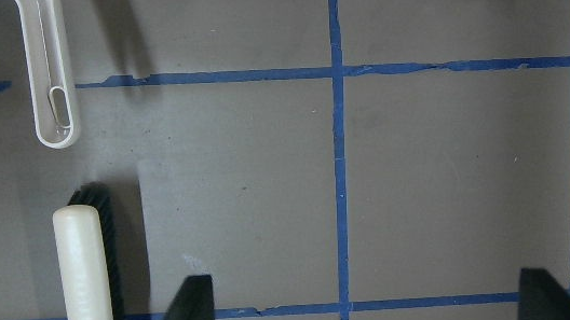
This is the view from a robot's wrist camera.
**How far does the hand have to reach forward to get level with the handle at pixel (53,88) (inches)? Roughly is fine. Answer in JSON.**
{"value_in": 9}

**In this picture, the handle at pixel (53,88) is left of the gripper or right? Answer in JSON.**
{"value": "left"}

